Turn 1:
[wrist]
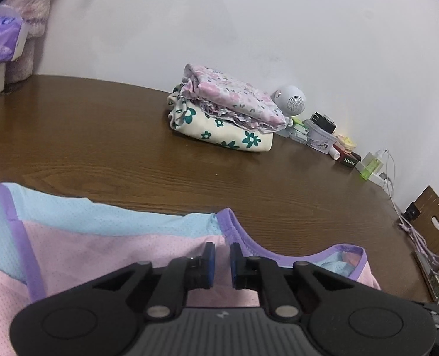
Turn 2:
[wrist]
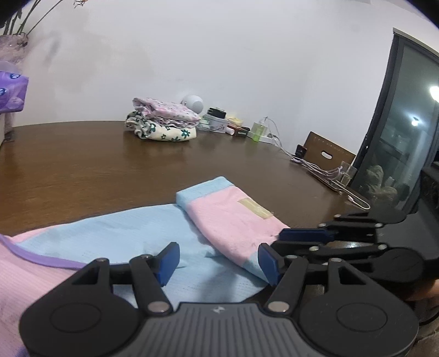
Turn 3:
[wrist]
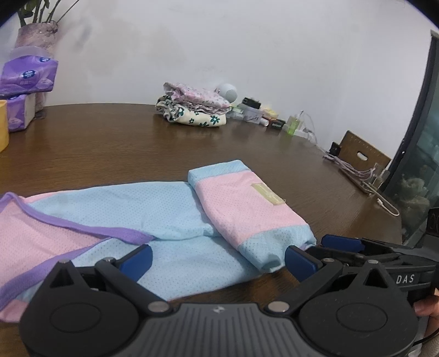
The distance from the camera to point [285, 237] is 18.8 cm.
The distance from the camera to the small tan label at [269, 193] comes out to 23.7 cm.
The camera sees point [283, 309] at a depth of 5.7 cm.
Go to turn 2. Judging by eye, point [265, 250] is 13.6 cm from the camera.
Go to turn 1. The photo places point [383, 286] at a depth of 22.3 cm.
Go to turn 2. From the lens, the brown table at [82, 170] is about 25.9 cm away.
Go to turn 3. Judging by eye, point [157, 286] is 13.5 cm from the camera.
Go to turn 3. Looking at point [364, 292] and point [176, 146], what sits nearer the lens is point [364, 292].
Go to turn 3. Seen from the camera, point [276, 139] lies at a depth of 70.2 cm.
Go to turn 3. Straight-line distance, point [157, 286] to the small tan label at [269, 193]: 16.0 cm.
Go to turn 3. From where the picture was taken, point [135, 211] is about 19.1 cm away.
